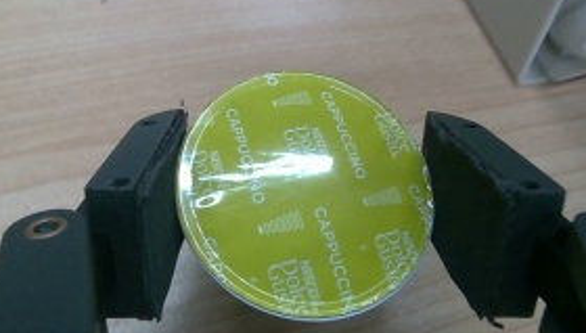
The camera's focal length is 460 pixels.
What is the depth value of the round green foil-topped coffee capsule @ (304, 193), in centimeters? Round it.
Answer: 8 cm
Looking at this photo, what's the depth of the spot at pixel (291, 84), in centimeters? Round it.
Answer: 9 cm
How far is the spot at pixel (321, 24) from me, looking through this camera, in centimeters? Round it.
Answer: 18 cm
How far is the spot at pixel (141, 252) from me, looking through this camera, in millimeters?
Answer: 73 mm
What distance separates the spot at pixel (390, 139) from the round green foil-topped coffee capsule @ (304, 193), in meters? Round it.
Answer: 0.02 m
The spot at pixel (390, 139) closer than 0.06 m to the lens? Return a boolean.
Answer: false
